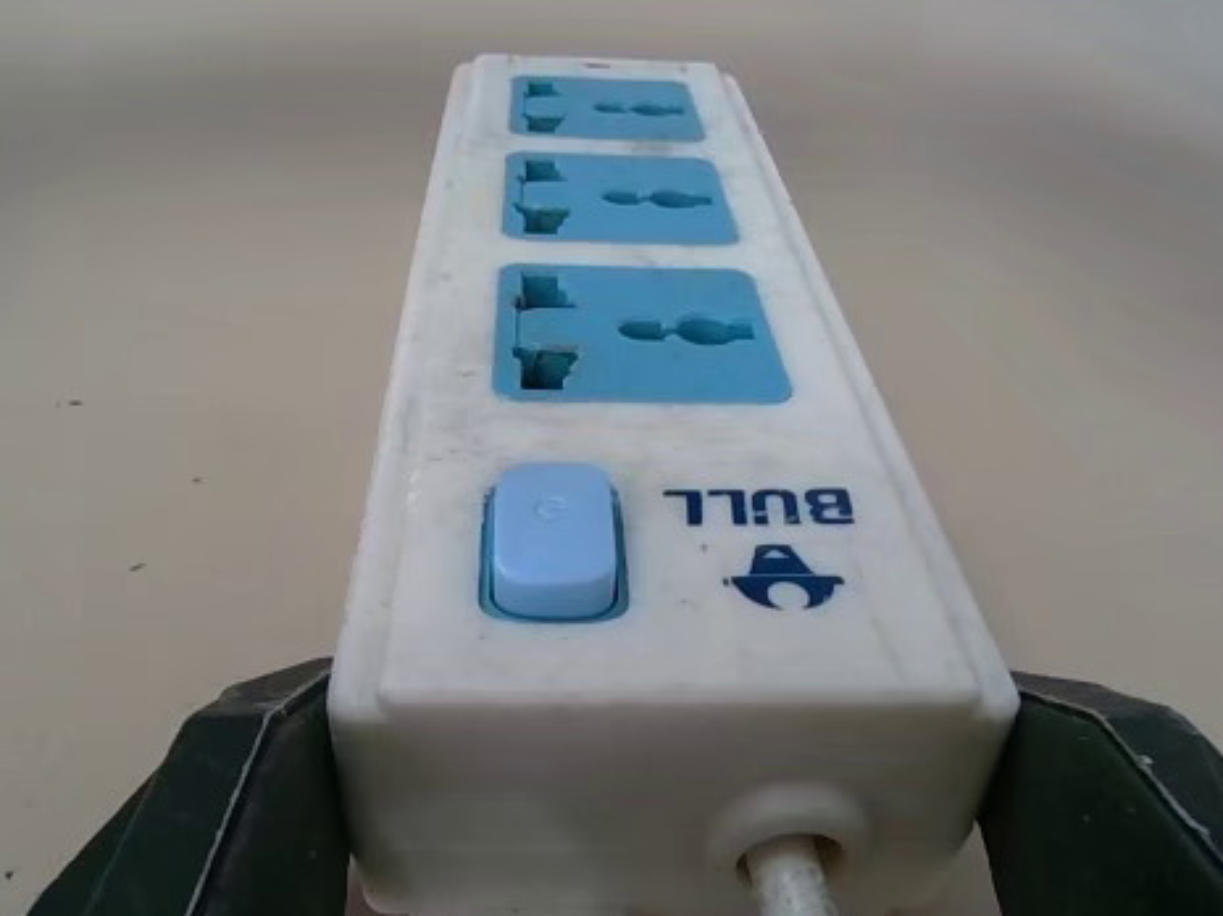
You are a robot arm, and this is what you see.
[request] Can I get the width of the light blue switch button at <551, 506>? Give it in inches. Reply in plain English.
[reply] From the image, the width of the light blue switch button at <551, 506> is estimated at 0.4 in.
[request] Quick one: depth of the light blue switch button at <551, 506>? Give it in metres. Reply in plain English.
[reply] The camera sees the light blue switch button at <551, 506> at a depth of 0.089 m.
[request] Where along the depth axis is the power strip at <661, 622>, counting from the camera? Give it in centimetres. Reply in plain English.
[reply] The power strip at <661, 622> lies at roughly 8.4 cm from the camera.
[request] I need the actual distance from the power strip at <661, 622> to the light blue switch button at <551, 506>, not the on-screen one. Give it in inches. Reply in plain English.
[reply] The distance from the power strip at <661, 622> to the light blue switch button at <551, 506> is 0.6 in.
